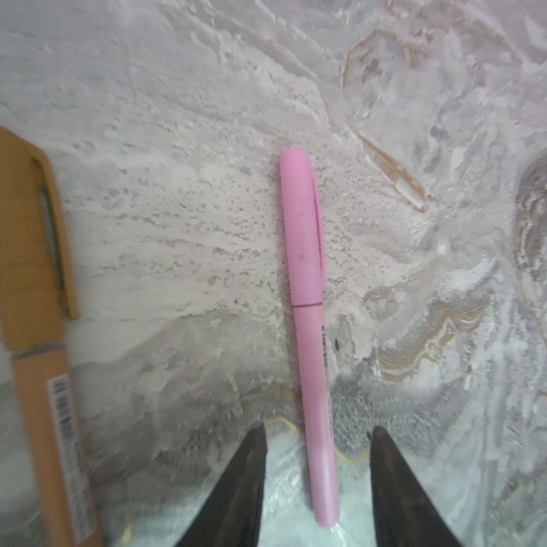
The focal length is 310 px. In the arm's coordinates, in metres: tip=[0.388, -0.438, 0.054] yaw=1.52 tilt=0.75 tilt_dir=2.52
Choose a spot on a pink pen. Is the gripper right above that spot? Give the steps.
Pink pen: pixel (305, 245)
Going straight down, the gripper lands at: (280, 417)
Error right in the picture ≈ 0.005 m
Error up in the picture ≈ 0.062 m
Picture right, in the arm's axes = (cos(yaw), sin(yaw)) = (cos(1.52), sin(1.52)) = (0.051, 0.999)
Picture up, in the arm's axes = (-sin(yaw), cos(yaw)) = (-0.999, 0.051)
Move = error right · picture right + error up · picture up = 0.005 · (0.051, 0.999) + 0.062 · (-0.999, 0.051) = (-0.062, 0.008) m
Target = tip + move = (0.388, -0.438) + (-0.062, 0.008) = (0.326, -0.430) m
Distance to move = √((-0.062)² + 0.008²) = 0.063 m
Lined up (within 0.02 m)? 0.063 ≥ 0.02, so no
